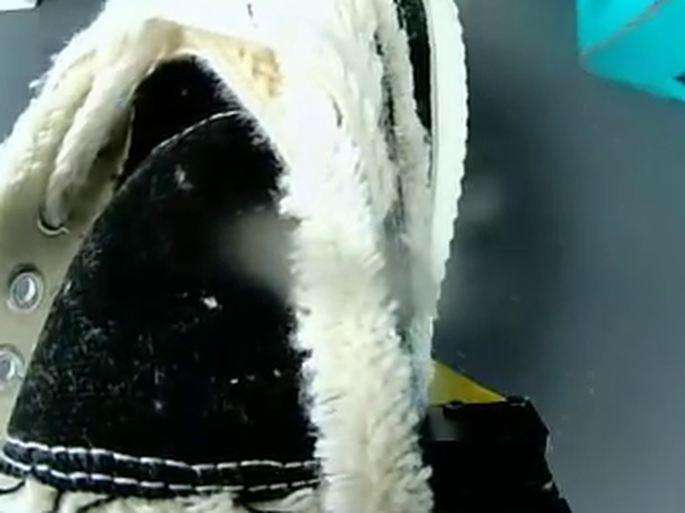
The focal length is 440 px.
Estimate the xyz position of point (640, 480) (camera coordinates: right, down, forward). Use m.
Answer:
(0.186, 0.158, 0.211)

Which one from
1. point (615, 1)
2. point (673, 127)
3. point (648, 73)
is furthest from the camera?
point (673, 127)

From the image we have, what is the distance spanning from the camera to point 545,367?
0.209 m

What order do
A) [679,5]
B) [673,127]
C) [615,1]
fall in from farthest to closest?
[673,127], [615,1], [679,5]

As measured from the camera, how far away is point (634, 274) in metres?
0.204

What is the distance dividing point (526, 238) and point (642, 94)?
0.383ft

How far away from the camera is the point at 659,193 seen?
200 millimetres

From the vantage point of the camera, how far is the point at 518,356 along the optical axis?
20.9cm

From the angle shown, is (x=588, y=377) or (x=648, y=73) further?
(x=588, y=377)

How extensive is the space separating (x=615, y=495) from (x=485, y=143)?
240 mm

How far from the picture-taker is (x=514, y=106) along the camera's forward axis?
7.93 inches

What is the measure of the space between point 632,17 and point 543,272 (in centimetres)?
13.3

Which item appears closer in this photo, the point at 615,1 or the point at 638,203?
the point at 615,1

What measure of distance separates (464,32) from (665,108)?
0.133m

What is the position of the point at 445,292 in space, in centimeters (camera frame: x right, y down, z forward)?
(5.0, 1.8, 20.9)

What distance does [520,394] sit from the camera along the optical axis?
0.210 meters

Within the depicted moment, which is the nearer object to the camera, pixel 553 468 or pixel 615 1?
pixel 615 1

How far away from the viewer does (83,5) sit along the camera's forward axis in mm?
209

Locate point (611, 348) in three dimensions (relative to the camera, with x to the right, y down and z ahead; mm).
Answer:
(147, 56, 207)

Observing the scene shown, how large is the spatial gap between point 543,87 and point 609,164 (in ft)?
0.185

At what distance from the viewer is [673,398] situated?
207 mm

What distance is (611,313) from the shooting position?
206 mm

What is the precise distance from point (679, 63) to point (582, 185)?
85 millimetres
